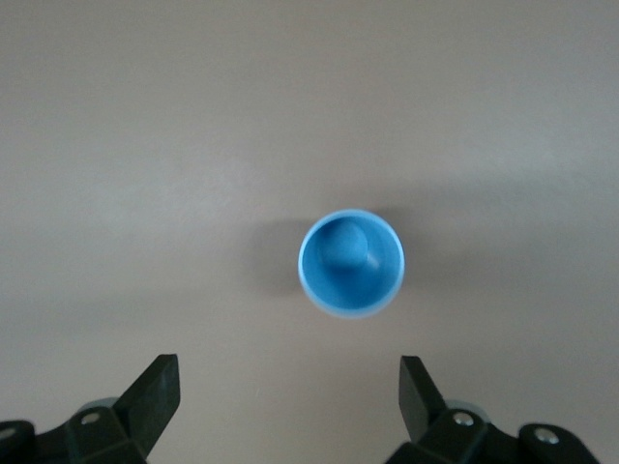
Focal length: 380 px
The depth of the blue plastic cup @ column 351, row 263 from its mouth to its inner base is 0.10 m.
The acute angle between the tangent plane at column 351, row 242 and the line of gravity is 88 degrees.
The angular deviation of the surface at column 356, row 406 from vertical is 90 degrees.
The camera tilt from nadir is 5 degrees.
